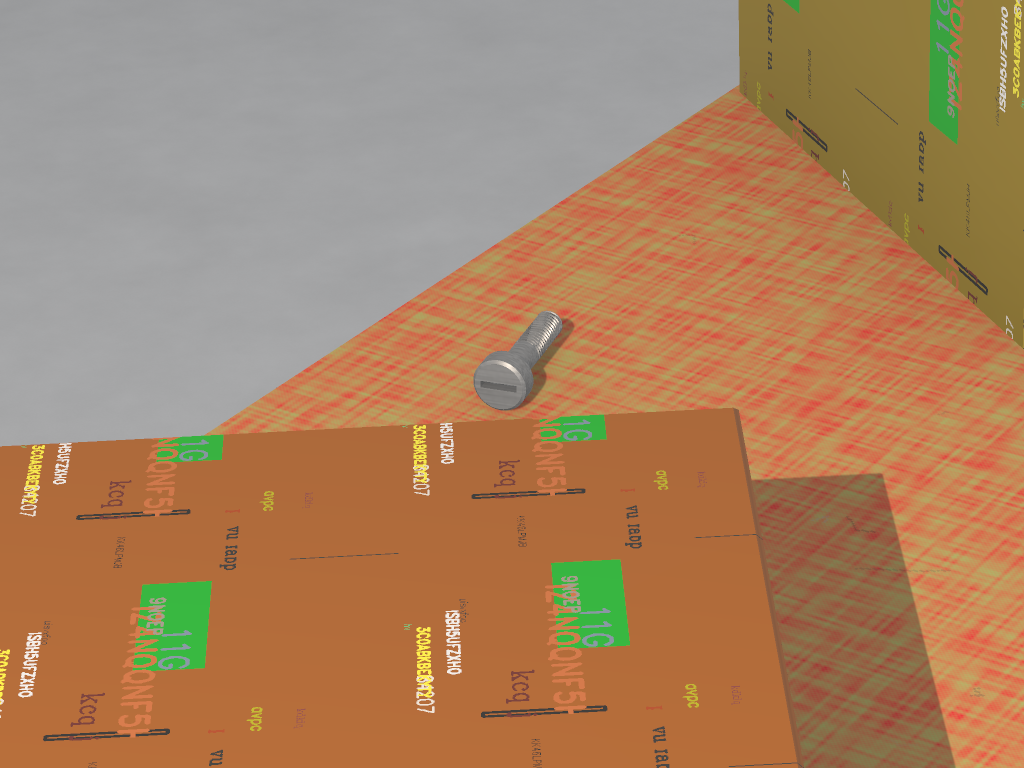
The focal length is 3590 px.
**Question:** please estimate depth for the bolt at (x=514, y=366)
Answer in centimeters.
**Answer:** 59.8 cm

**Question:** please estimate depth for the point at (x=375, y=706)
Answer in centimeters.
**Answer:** 41.6 cm

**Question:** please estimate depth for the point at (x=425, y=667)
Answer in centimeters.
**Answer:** 42.3 cm

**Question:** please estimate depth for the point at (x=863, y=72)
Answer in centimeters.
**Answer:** 65.3 cm

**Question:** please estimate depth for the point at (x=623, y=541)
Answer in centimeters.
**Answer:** 44.7 cm

